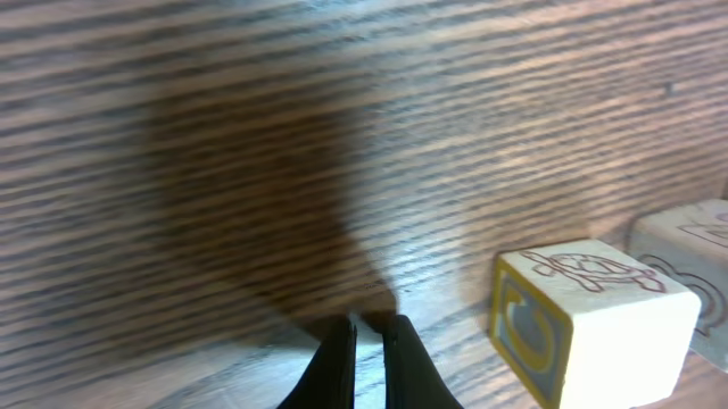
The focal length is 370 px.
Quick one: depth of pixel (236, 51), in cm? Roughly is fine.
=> 7
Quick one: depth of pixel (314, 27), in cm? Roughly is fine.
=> 7
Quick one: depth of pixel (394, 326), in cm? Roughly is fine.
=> 9
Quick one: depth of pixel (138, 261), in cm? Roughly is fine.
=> 8
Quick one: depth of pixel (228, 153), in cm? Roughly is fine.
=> 8
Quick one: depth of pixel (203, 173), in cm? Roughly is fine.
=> 8
